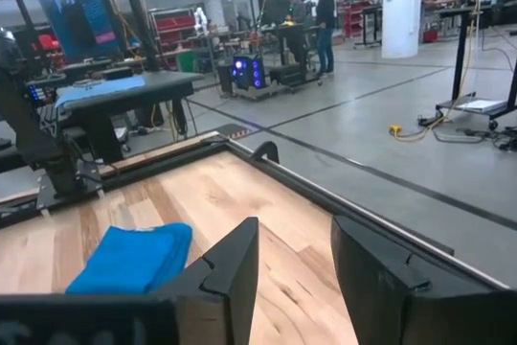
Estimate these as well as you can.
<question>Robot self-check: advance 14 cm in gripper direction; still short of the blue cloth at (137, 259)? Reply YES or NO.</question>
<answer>YES</answer>
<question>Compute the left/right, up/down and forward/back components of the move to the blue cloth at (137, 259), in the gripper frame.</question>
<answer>left 7.7 in, then down 8.5 in, then forward 10.9 in</answer>
